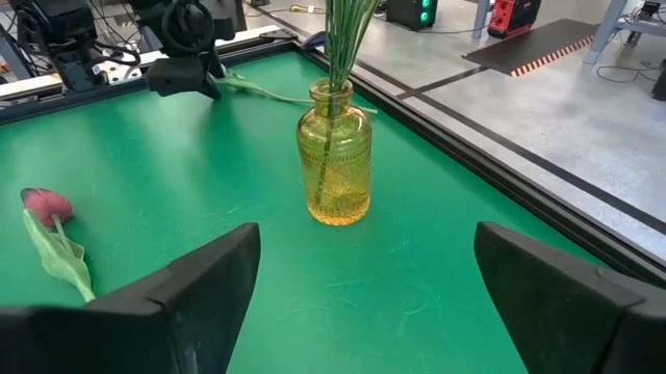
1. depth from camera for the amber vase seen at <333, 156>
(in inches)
10.4 inches
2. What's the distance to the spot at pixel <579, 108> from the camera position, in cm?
185.5 centimeters
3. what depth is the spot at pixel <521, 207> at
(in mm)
330 millimeters
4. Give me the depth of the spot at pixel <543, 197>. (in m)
0.321 meters
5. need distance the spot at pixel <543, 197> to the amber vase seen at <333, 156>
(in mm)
212 millimeters
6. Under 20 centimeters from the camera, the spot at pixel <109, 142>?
no
